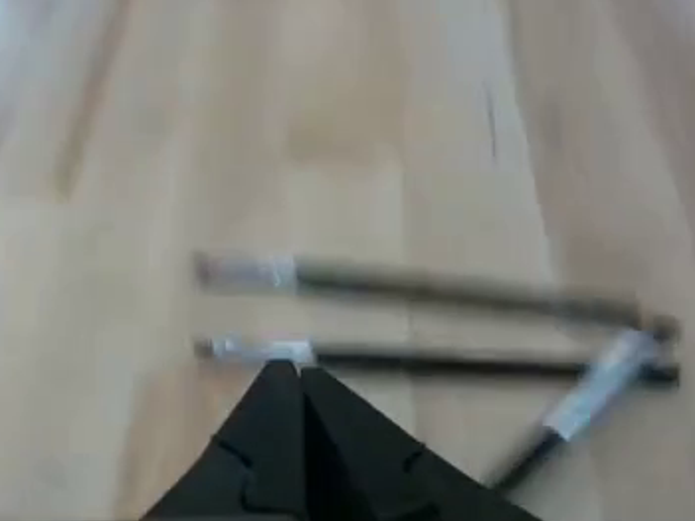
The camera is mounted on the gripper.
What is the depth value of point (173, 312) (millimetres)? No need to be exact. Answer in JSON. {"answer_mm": 215}
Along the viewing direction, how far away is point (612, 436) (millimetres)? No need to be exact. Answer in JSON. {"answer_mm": 189}
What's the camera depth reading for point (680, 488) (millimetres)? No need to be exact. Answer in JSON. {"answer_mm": 181}
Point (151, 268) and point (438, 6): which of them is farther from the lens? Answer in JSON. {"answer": "point (438, 6)"}
